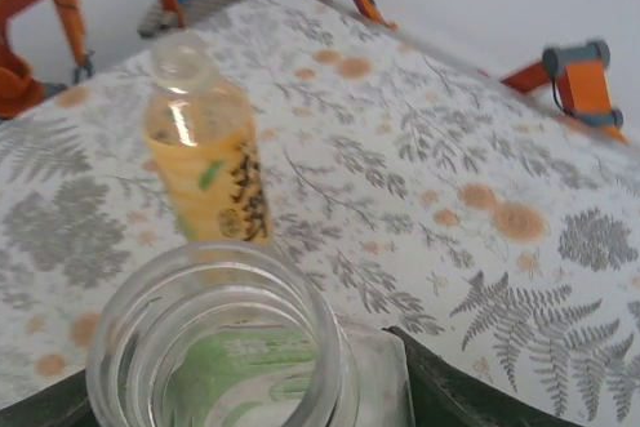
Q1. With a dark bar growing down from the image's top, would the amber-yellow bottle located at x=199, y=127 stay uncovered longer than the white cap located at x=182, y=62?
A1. Yes.

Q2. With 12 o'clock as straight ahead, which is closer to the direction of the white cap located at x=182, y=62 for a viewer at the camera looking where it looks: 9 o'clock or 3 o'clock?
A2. 9 o'clock.

